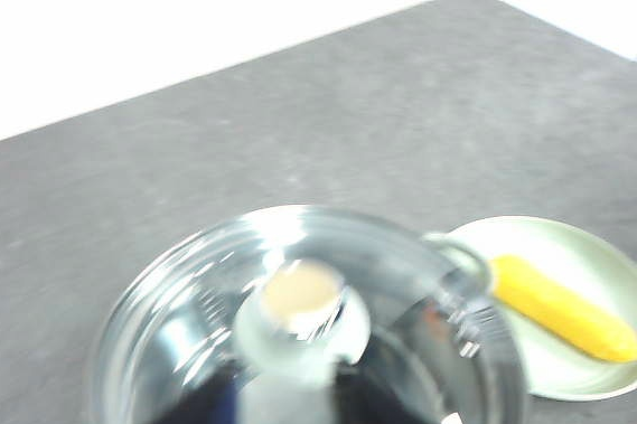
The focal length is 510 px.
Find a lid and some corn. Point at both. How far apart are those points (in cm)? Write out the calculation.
Lid: pixel (292, 291), depth ~ 24.7 cm
Corn: pixel (588, 327), depth ~ 41.2 cm
Difference in the image plane ~ 24.3 cm
Depth difference = 41.2 - 24.7 = 16.5 cm
Distance = sqrt(difference in the image plane**2 + depth difference**2) = sqrt(24.3**2 + 16.5**2) = 29.4 cm
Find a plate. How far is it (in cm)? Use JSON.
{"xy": [588, 265], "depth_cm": 49.0}
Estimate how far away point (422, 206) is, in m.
0.564
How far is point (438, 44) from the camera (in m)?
0.797
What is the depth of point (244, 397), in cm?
27.6
